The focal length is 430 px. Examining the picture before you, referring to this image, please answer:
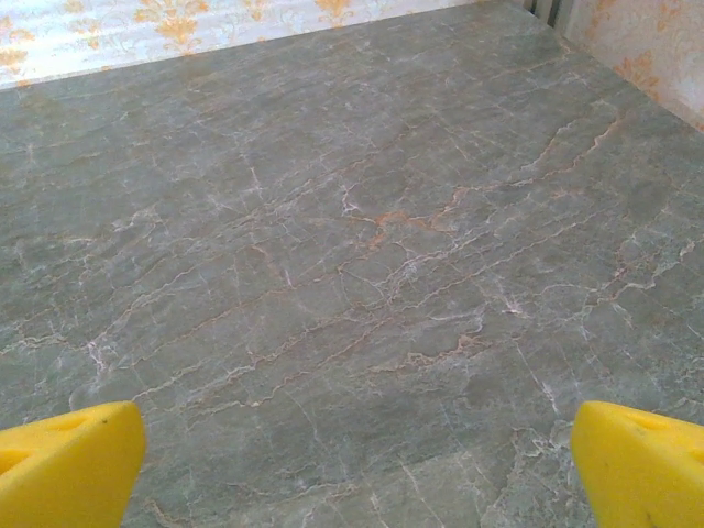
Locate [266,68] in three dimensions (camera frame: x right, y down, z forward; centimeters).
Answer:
(-7.5, -16.1, 35.9)

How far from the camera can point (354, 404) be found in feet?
0.55

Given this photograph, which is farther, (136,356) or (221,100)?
(221,100)

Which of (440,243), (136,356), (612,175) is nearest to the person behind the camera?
(136,356)

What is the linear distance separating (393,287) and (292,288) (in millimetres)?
49

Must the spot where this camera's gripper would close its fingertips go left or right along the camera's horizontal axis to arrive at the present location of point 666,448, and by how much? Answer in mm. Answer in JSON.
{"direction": "right", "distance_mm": 50}

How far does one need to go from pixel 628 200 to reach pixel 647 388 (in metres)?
0.11

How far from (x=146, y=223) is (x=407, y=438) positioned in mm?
185

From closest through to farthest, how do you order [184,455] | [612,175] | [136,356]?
1. [184,455]
2. [136,356]
3. [612,175]

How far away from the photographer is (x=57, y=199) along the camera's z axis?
0.872 feet

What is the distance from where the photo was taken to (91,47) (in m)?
0.37

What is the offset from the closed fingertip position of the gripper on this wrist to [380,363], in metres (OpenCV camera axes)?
(0.009, 0.008, 0.086)

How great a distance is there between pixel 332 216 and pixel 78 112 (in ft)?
0.80

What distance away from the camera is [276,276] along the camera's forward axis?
0.700 feet

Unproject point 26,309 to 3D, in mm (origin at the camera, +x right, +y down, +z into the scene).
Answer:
(-164, 24, 212)

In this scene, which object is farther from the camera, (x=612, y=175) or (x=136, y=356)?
(x=612, y=175)

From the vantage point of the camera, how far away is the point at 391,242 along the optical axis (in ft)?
0.73

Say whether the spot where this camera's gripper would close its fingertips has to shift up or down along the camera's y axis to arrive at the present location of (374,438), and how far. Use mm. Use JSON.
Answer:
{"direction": "down", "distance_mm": 31}

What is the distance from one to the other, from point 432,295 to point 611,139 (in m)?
0.17

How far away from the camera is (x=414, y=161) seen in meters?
0.26

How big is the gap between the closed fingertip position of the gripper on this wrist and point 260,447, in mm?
84

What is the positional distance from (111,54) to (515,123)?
0.35m

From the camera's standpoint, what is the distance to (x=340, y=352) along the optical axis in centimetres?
18.4

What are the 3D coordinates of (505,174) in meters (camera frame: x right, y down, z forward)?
(0.087, -0.050, 0.250)

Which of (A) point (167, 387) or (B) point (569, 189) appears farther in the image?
(B) point (569, 189)

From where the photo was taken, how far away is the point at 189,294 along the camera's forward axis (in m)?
0.21

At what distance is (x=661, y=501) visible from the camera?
0.07 m
